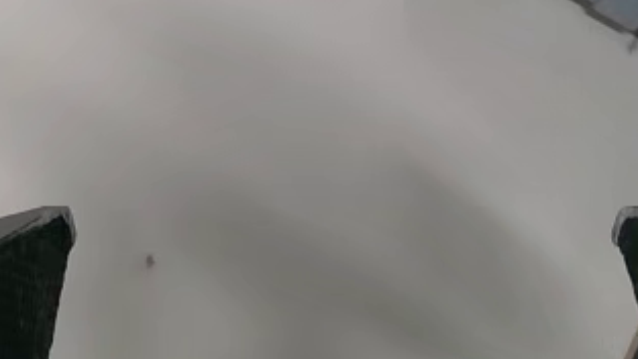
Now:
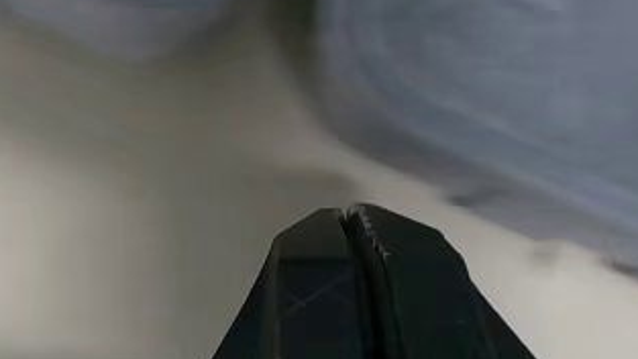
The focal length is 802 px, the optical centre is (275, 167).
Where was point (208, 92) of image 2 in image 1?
out of view
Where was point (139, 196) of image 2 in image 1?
out of view
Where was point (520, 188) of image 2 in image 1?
out of view
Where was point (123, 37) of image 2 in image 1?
out of view
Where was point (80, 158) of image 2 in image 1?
out of view
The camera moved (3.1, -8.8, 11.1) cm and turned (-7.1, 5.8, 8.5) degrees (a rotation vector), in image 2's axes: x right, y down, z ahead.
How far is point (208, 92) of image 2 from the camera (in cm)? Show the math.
Same point in image 1: out of view, so can't triangulate
Depth ≈ 10.6 cm
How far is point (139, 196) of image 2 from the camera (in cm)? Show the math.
Same point in image 1: out of view, so can't triangulate
Depth ≈ 10.1 cm
